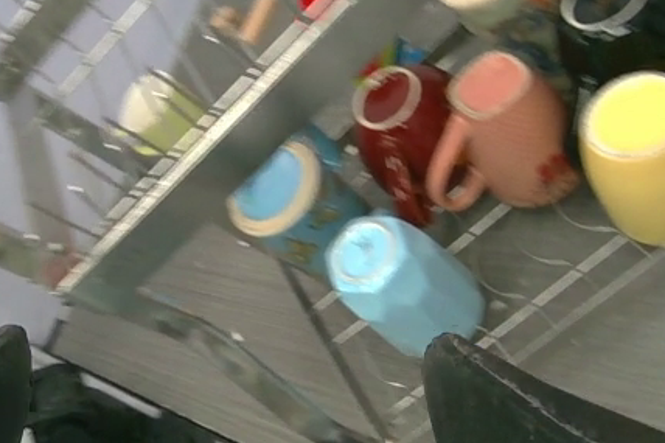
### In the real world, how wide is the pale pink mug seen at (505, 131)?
8.2 cm

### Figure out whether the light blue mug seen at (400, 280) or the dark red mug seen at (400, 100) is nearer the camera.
the light blue mug

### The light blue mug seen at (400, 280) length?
11.9 cm

